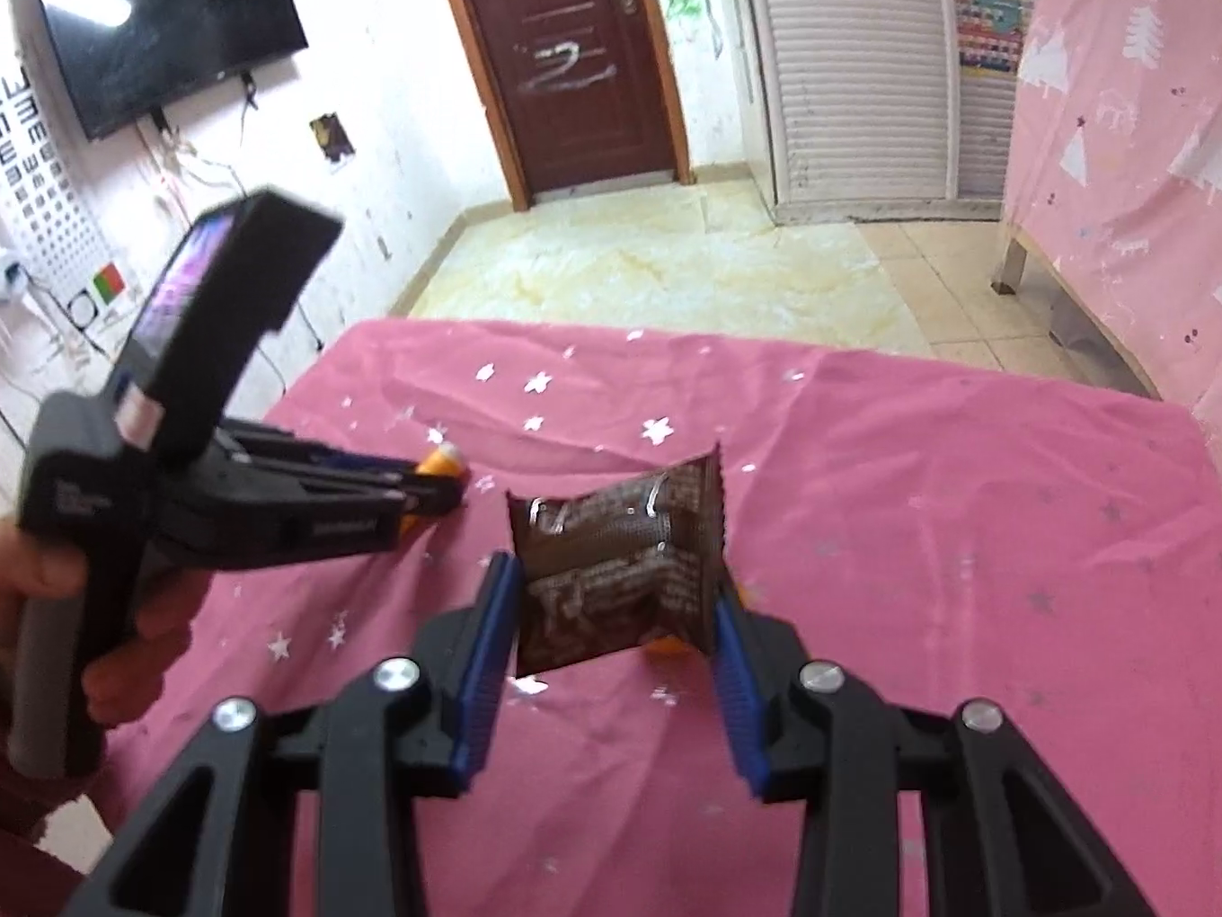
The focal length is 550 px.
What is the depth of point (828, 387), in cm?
25.1
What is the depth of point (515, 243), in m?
2.366
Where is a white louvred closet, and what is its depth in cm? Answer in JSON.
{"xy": [874, 129], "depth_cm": 164.2}
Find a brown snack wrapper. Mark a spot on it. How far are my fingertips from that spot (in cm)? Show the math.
Where the fingertips would meet: at (613, 595), depth ≈ 12.9 cm
Brown snack wrapper: at (624, 563), depth ≈ 11.8 cm
Forward = object depth - fingertip depth = 11.8 - 12.9 = -1.1 cm
Right of the fingertips ≈ 0.2 cm
Down from the fingertips ≈ -1.0 cm
Total distance = sqrt(forward^2 + right^2 + down^2) = sqrt((-1.1)^2 + 0.2^2 + (-1.0)^2) = 1.5 cm
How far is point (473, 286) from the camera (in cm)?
214.6
